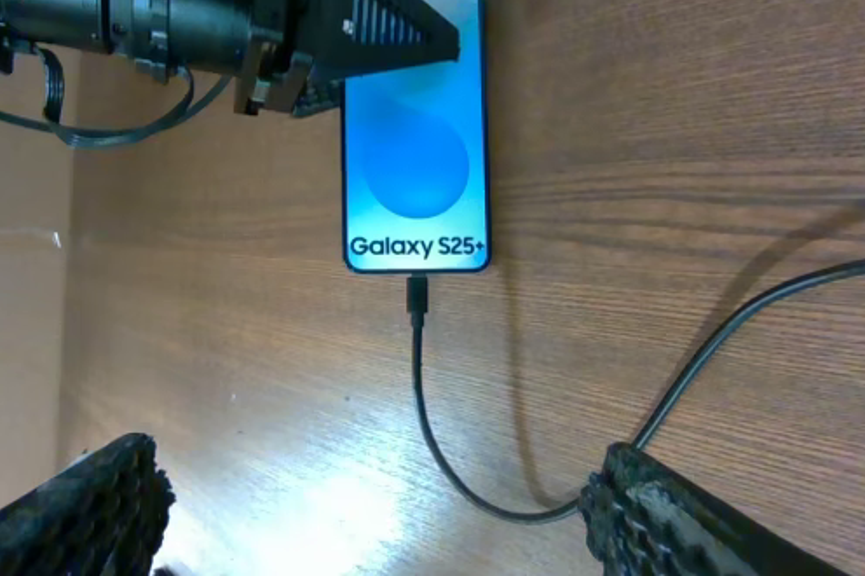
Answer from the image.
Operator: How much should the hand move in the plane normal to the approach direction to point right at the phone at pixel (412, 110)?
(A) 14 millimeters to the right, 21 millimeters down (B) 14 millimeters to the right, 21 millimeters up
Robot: B
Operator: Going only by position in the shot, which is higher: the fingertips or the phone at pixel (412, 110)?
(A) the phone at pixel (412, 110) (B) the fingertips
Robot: A
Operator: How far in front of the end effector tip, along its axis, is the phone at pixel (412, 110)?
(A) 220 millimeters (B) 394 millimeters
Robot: A
